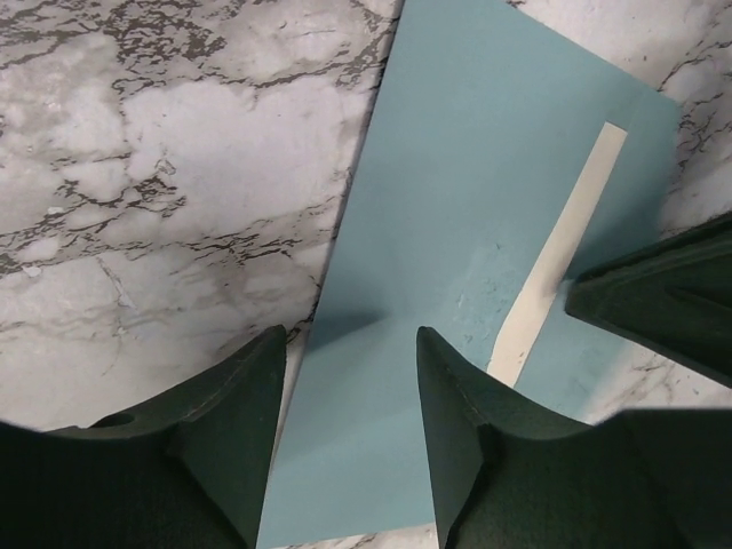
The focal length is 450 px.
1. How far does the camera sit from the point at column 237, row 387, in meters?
0.095 meters.
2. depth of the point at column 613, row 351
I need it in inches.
9.3 inches.
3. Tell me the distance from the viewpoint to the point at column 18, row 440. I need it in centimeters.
4.0 centimeters.
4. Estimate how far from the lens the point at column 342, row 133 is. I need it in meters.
0.134 meters.
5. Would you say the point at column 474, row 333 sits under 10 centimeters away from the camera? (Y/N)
N.
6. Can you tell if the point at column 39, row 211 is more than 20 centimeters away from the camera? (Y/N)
N.
